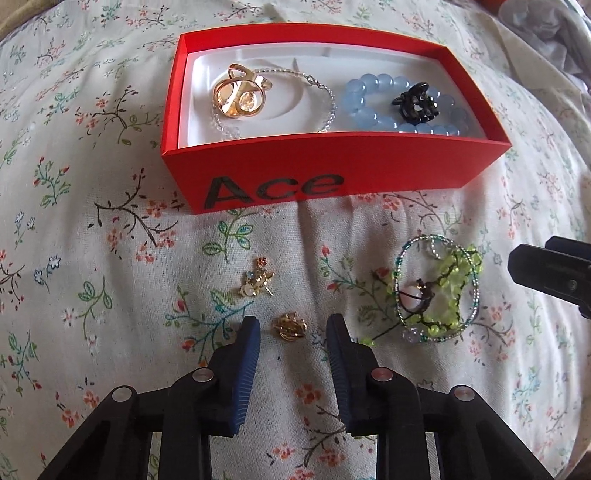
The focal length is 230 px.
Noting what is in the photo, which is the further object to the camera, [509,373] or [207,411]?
[509,373]

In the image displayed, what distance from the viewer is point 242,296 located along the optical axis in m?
0.130

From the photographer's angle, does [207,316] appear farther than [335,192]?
No

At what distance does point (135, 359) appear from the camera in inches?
4.32

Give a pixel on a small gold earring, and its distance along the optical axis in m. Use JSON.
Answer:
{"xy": [290, 329], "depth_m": 0.129}

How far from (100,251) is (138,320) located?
0.145ft

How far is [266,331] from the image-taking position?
0.127 metres

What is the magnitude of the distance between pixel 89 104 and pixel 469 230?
29.8cm

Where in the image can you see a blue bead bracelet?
[368,110]

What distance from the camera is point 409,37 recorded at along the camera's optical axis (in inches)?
5.03

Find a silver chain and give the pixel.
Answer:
(333,108)

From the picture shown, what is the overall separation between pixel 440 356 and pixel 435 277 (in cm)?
4.5

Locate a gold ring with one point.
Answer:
[240,96]

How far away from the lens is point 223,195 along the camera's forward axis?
0.416 feet

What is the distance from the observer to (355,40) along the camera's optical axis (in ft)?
0.433

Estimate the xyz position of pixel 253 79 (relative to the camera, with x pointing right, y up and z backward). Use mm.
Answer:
(-20, 79, -108)

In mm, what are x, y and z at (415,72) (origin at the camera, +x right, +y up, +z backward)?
(79, 117, -140)

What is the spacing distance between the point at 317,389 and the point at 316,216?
0.299 ft

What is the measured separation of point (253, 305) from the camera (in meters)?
0.129

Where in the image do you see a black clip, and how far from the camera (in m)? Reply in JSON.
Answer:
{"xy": [415, 103], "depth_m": 0.120}

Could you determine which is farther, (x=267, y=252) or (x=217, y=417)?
(x=267, y=252)

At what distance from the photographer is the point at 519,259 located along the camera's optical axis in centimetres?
9.4

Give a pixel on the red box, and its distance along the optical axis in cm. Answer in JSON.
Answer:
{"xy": [332, 177], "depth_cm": 12.9}
